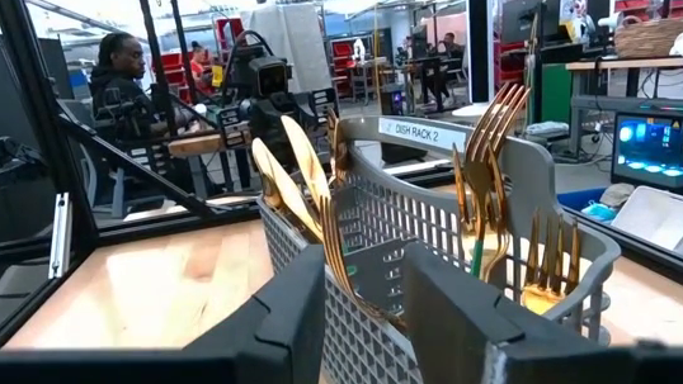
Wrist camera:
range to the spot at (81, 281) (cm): 62.5
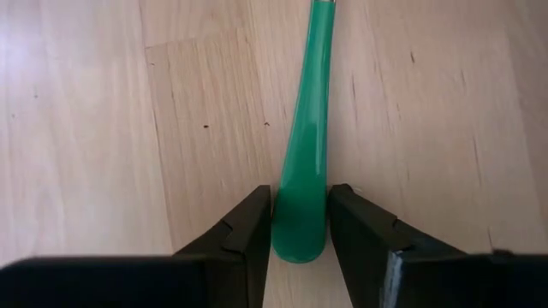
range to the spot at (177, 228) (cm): 11.3
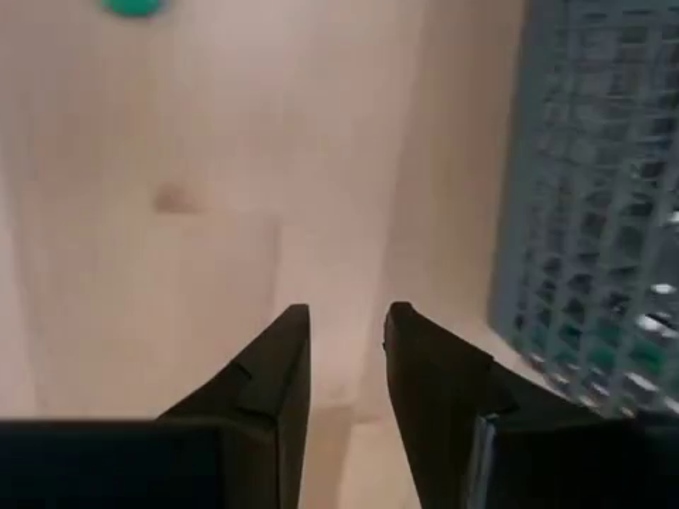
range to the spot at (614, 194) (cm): 16.6
